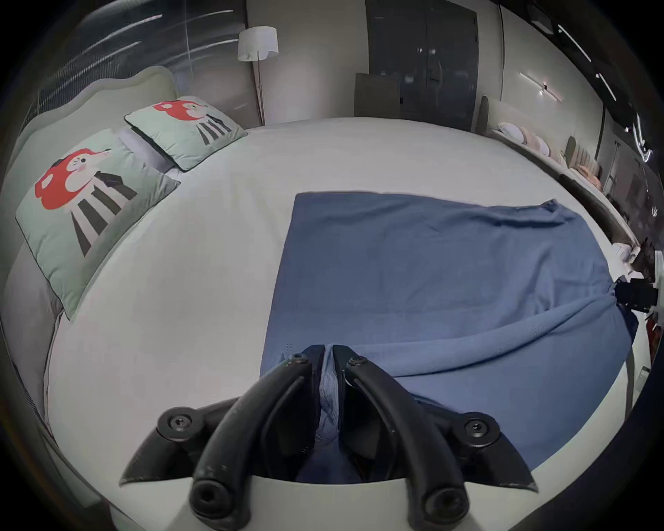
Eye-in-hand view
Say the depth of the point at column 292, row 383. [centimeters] It's 7 cm away.
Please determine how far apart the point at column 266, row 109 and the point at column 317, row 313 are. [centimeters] roughly 267 cm
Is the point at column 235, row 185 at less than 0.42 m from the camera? yes
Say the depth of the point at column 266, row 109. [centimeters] 181 cm from the camera.
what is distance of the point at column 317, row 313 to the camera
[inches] Depth: 6 in.
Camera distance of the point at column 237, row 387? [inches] It's roughly 4 in from the lens.
